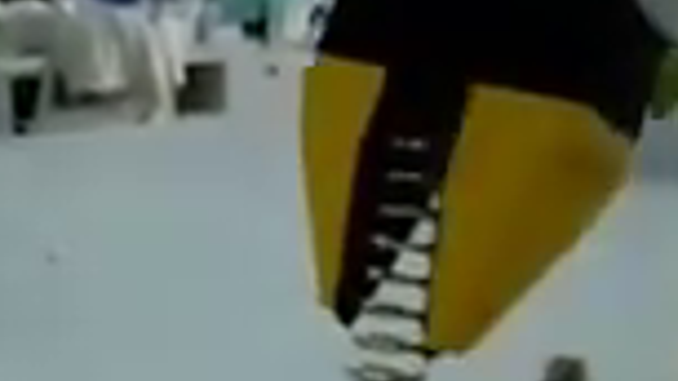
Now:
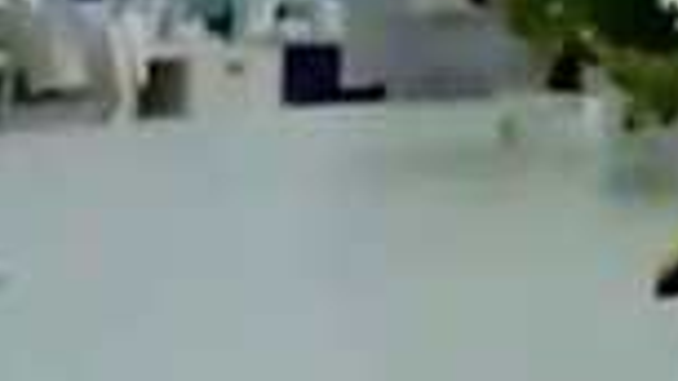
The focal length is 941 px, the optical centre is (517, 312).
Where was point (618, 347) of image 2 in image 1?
[637, 314]
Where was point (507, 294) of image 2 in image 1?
hidden
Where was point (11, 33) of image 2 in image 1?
[49, 38]
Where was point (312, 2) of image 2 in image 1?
hidden
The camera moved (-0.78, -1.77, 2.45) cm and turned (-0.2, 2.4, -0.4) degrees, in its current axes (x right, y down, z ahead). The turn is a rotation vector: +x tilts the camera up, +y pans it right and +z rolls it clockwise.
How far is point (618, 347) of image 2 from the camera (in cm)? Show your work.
Match in image 1: (637, 314)
Lens distortion: small
Corrected for the turn = (637, 314) rotated by (0.2, -2.4, 0.4) degrees = (597, 311)
Parallax in y = 311 - 347 = -36 px
Pixels from centre = 311 - 312 = -1 px
Depth = (focal length * move down - pixels from centre * move ahead) / parallax = (941 * (-1.77) - (-1) * 2.45) / (-36) = (-1665.57 - (-2.45)) / (-36) = -1663.12 / (-36) = 46.2 cm
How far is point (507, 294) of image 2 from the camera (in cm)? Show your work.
Match in image 1: hidden, so can't triangulate
Estimated depth ~ 53.8 cm
